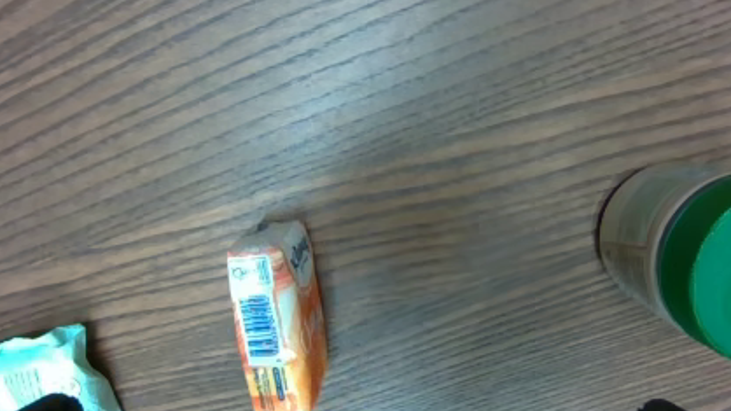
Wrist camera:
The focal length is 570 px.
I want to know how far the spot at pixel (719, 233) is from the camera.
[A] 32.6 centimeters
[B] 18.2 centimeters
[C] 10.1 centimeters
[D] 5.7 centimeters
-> B
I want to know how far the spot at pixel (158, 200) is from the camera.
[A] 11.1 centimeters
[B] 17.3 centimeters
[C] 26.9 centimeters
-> C
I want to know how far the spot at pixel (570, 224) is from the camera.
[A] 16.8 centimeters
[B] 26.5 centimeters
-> B
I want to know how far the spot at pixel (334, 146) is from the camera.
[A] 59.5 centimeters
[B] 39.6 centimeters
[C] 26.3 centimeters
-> C
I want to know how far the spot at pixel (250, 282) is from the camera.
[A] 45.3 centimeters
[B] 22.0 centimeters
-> B
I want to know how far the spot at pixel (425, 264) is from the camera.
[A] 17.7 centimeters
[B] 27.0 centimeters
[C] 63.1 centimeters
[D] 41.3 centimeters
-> B
